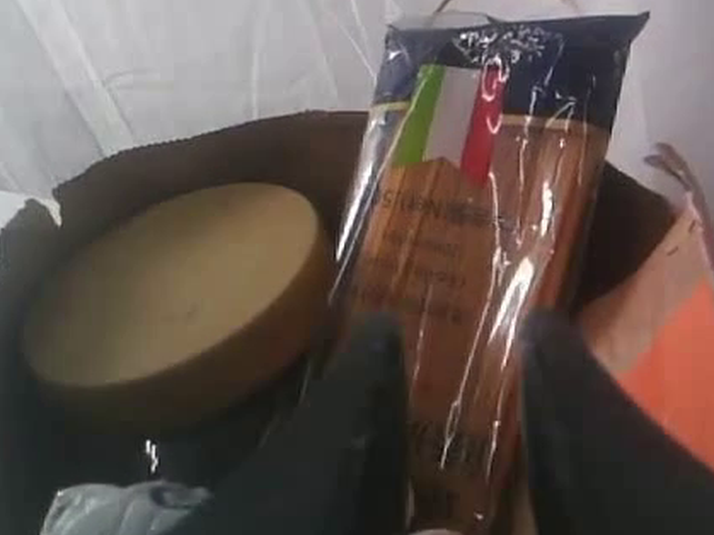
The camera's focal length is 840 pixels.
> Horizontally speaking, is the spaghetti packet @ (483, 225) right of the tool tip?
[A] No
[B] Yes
B
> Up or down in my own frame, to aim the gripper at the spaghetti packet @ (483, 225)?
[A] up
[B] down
B
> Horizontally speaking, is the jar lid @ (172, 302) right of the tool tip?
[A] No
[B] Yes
A
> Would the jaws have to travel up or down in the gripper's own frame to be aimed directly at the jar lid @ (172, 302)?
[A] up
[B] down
B
